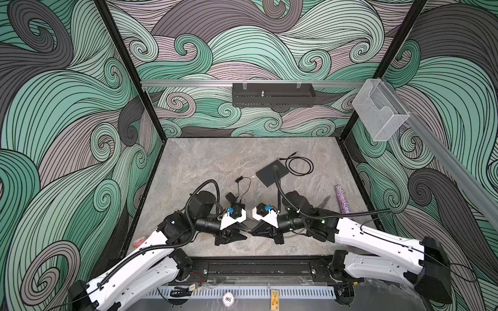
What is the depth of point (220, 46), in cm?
86.3
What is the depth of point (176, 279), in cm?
64.8
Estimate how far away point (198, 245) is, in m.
0.819
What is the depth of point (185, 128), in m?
1.225
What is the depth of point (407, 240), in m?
0.446
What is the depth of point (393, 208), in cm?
87.4
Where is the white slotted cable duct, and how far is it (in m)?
(322, 291), 0.712 m
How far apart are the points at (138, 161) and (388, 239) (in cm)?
107.8
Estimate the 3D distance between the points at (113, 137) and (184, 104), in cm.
42.0
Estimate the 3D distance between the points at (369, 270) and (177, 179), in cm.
90.8
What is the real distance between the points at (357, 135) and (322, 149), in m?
0.222
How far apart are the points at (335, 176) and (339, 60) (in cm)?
59.9
